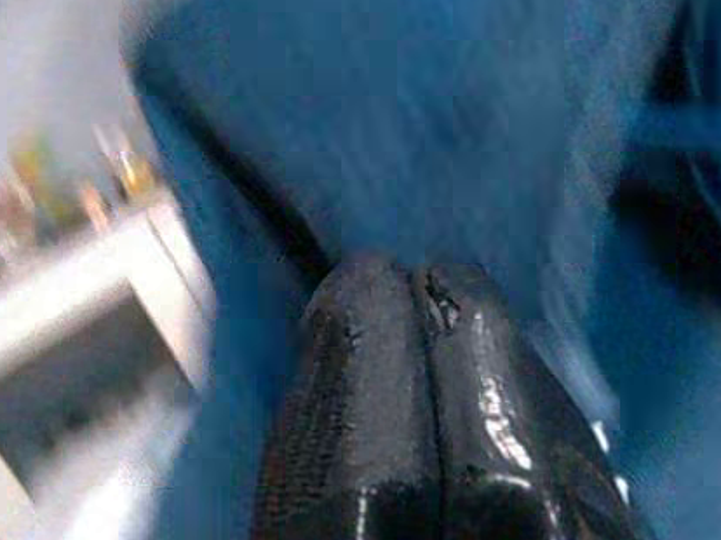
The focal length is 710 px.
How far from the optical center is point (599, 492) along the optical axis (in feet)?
0.213

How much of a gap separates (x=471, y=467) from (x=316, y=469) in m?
0.013

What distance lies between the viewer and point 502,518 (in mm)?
59

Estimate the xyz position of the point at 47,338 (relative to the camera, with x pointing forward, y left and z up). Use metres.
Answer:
(0.885, 0.389, -0.086)

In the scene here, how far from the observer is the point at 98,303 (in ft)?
2.965

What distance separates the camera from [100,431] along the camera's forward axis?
927 mm

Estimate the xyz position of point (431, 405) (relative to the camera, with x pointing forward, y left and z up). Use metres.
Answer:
(0.066, -0.007, -0.012)

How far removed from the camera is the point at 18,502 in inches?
34.76

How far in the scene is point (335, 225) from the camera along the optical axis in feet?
0.359

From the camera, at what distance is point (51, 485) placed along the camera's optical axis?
91.7cm

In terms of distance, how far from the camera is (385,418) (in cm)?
6.2

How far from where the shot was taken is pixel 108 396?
3.040 feet

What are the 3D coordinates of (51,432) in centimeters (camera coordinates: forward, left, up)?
(90.9, 39.3, -20.8)

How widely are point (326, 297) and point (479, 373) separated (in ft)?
0.069

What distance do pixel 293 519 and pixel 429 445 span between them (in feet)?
0.043
